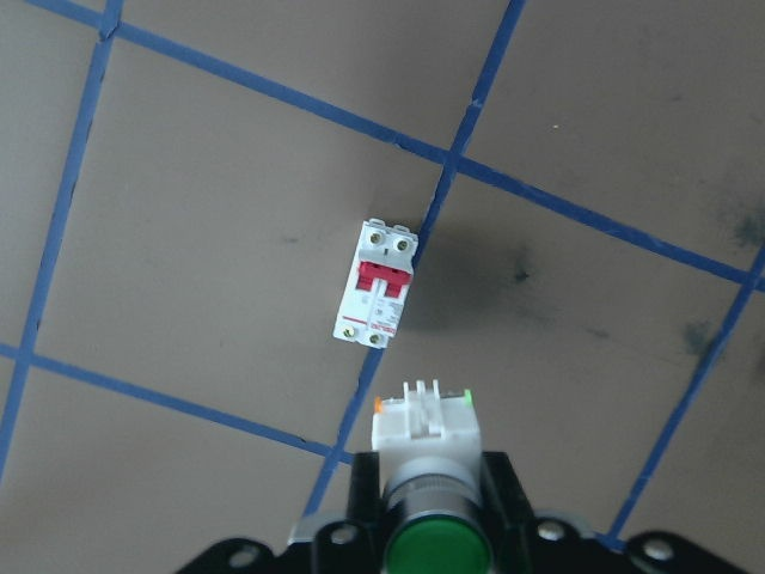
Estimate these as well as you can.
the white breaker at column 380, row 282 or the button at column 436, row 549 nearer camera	the button
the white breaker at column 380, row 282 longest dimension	8.0 cm
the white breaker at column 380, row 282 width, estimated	3.9 cm
